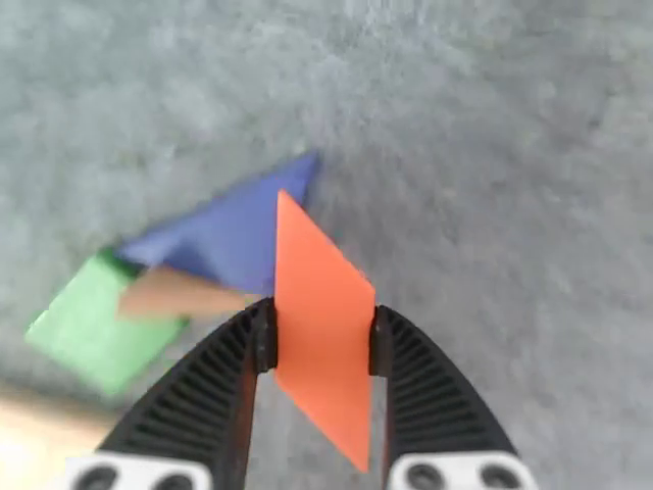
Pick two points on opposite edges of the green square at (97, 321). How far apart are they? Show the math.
Actual size ≈ 3.6 cm
Edge pixels: (62, 290), (148, 365)
Size in the image = √((148 - 62)² + (365 - 290)²) = 114 px
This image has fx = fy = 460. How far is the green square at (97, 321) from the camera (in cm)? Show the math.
Distance from the camera = focal length × actual size / size in the image = 460 × 3.6 / 114 = 14.5 cm
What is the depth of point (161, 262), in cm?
15.0
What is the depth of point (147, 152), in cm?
14.4
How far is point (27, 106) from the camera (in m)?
0.138
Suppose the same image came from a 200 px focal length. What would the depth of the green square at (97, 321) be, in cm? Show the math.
Distance from the camera = focal length × actual size / size in the image = 200 × 3.6 / 114 = 6.3 cm
